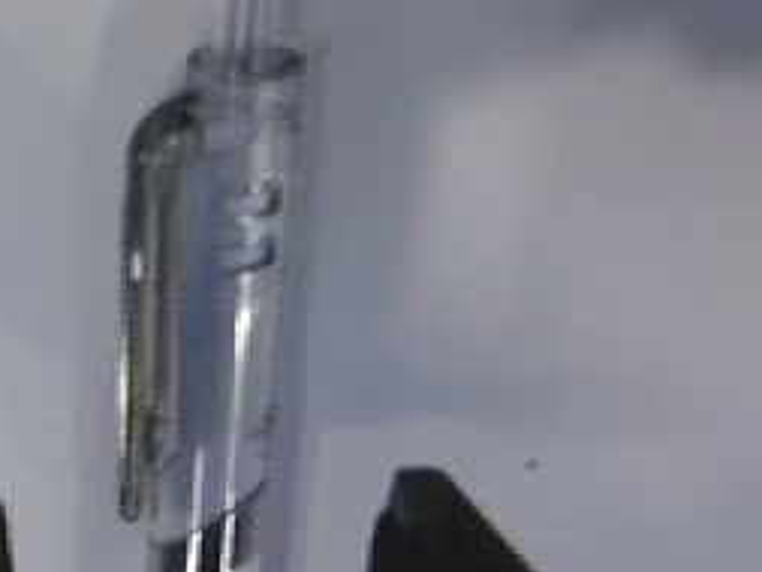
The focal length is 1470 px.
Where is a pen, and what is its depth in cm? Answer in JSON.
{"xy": [209, 203], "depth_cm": 13.4}
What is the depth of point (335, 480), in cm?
15.2
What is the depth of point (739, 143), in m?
0.140
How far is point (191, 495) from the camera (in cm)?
14.2
